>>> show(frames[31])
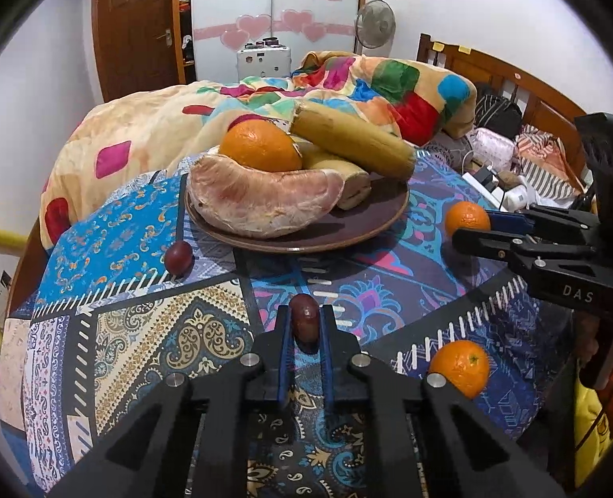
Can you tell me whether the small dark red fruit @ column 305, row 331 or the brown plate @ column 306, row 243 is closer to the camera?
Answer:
The small dark red fruit.
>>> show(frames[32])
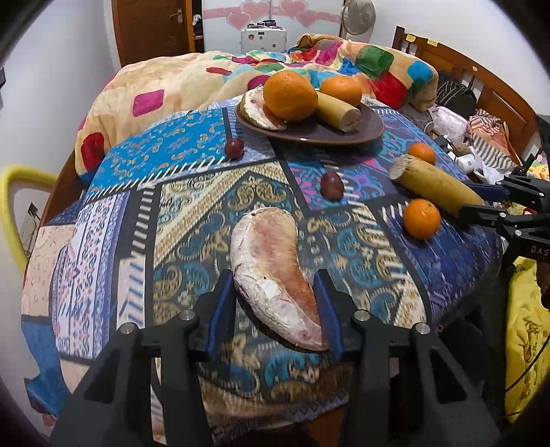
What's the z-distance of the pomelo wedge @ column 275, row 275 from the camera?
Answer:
Approximately 10.5 centimetres.
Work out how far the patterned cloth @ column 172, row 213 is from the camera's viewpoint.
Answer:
Approximately 16.2 centimetres.
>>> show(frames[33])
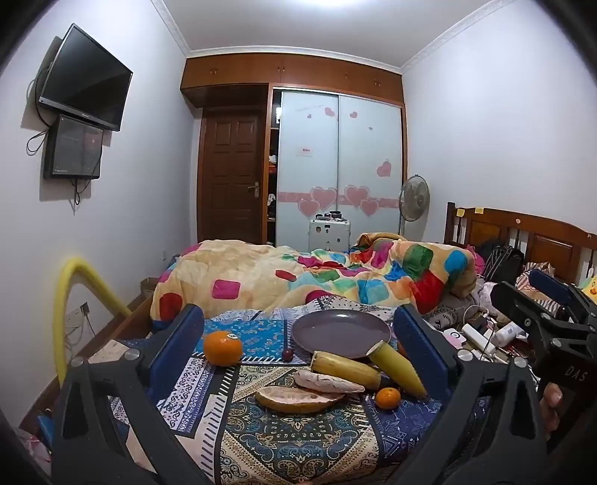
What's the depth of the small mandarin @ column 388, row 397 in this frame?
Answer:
Approximately 22.3 centimetres.
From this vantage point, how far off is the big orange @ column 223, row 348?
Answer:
Approximately 31.4 centimetres.
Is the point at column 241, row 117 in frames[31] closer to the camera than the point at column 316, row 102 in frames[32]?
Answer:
No.
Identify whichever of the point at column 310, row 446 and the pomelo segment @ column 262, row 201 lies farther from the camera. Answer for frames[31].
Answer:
The pomelo segment @ column 262, row 201.
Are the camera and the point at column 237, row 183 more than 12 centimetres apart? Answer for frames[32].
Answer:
Yes.
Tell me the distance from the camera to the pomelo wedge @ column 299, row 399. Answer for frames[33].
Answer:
Approximately 23.6 centimetres.
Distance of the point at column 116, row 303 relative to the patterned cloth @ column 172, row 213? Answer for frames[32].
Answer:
Approximately 8.7 centimetres.
